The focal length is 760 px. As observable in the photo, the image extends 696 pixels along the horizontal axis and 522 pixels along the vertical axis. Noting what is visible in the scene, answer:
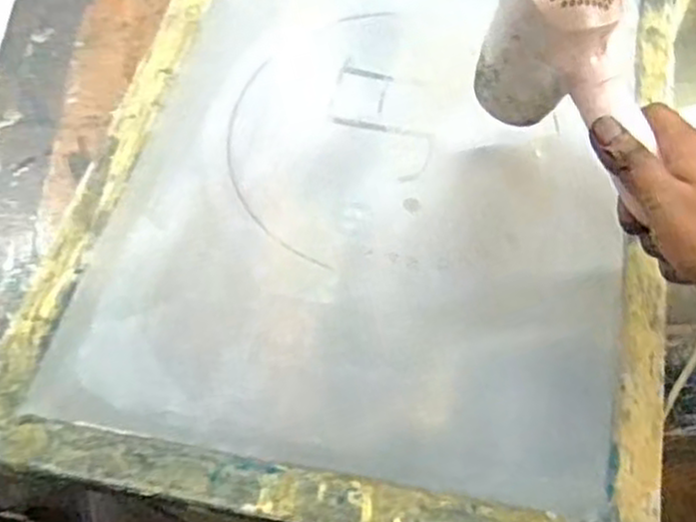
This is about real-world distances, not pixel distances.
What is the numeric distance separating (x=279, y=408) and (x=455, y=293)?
13.6 cm

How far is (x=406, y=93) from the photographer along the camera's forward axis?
1.917 feet

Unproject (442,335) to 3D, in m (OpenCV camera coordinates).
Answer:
(0.063, 0.049, 0.493)

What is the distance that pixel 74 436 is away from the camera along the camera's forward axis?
18.53 inches

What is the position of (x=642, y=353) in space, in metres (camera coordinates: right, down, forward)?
(0.187, 0.059, 0.465)

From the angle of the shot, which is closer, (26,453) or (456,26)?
(26,453)

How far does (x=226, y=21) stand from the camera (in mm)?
626

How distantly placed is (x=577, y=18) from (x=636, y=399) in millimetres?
230

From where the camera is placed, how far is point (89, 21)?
2.267 feet

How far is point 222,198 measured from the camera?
0.548 meters

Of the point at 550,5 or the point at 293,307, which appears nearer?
the point at 550,5

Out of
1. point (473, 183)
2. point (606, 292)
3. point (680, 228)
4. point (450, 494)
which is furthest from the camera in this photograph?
point (473, 183)

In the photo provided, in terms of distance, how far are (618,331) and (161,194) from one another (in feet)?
1.077

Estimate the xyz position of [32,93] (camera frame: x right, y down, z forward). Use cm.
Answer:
(-25.5, -13.8, 65.3)

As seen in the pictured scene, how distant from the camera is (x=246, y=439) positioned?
46.3 centimetres

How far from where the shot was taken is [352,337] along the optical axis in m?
0.495

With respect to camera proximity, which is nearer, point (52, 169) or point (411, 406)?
point (411, 406)

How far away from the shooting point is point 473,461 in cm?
45.0

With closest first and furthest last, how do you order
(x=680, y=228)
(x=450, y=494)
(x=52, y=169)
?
(x=680, y=228)
(x=450, y=494)
(x=52, y=169)

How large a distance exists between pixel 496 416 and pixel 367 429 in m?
0.080

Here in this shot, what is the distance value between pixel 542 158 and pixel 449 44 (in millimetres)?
132

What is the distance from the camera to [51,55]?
0.672m

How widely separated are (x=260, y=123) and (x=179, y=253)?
0.380 ft
